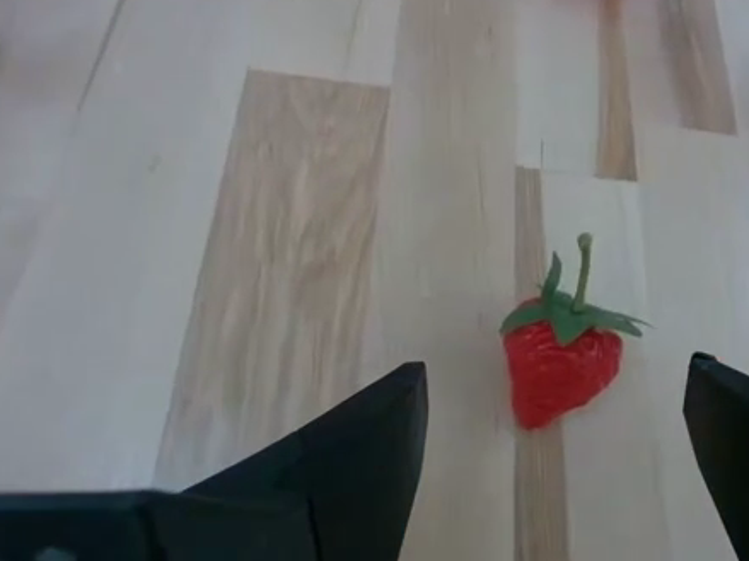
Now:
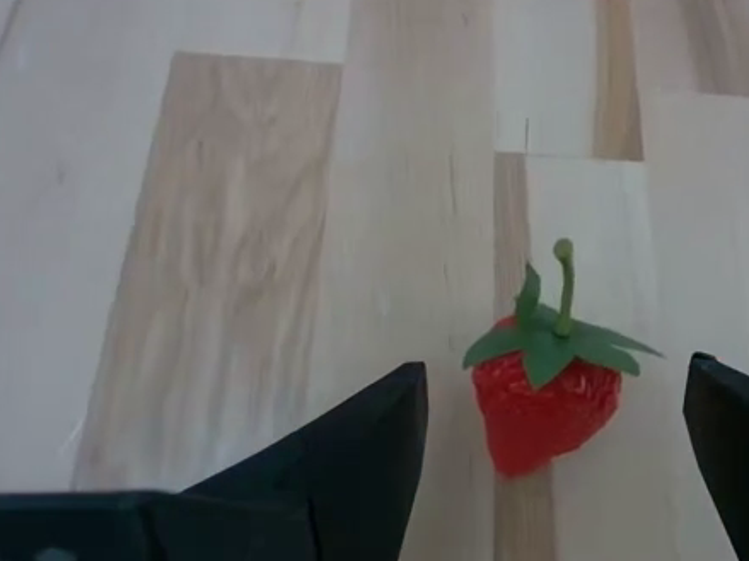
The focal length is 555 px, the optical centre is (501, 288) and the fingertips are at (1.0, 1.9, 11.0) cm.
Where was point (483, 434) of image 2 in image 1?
[508, 393]
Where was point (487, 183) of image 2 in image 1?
[509, 192]
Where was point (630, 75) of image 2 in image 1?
[626, 111]
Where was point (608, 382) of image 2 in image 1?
[614, 347]
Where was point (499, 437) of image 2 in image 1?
[522, 394]
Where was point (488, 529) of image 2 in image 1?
[510, 471]
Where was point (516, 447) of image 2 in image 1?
[535, 403]
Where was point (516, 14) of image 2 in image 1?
[533, 55]
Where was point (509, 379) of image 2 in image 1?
[537, 342]
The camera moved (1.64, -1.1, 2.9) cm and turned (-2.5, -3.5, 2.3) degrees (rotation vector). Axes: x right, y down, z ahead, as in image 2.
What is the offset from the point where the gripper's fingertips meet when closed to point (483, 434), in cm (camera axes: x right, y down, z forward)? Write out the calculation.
Match in image 1: (508, 393)
Lens distortion: small
With the camera's turn undone = (508, 393) rotated by (2.5, 3.5, -2.3) degrees = (546, 367)
Shift in y = 367 - 434 = -67 px
Pixels from centre = 367 - 288 = 79 px
Depth = (focal length * move down - pixels from centre * move ahead) / shift = (555 * (-1.1) - 79 * 2.9) / (-67) = (-610.5 - 229.1) / (-67) = -839.6 / (-67) = 12.5 cm
Right of the camera = (x - centre x) * depth / focal length = (483 - 501) * 12.5 / 555 = -0.4 cm
Down from the camera = (y - centre y) * depth / focal length = (434 - 288) * 12.5 / 555 = 3.3 cm
Offset = (right, down, depth) - fingertips = (-0.4, 3.3, 12.5) - (1.0, 1.9, 11.0) = (-1.4, 1.4, 1.5) cm
Between the fingers? no
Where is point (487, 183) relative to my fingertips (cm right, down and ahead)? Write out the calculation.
Match in image 1: (509, 192)
Lens distortion: small
With the camera's turn undone = (509, 192) rotated by (2.5, 3.5, -2.3) degrees = (539, 166)
Shift in x = 539 - 487 = 52 px
Pixels from centre = 539 - 501 = 38 px
Depth = (focal length * move right - pixels from centre * move ahead) / shift = (555 * 1.64 - 38 * 2.9) / 52 = (910.2 - 110.2) / 52 = 800 / 52 = 15.4 cm
Right of the camera = (x - centre x) * depth / focal length = (487 - 501) * 15.4 / 555 = -0.4 cm
Down from the camera = (y - centre y) * depth / focal length = (183 - 288) * 15.4 / 555 = -2.9 cm
Offset = (right, down, depth) - fingertips = (-0.4, -2.9, 15.4) - (1.0, 1.9, 11.0) = (-1.4, -4.8, 4.4) cm
Between the fingers? no
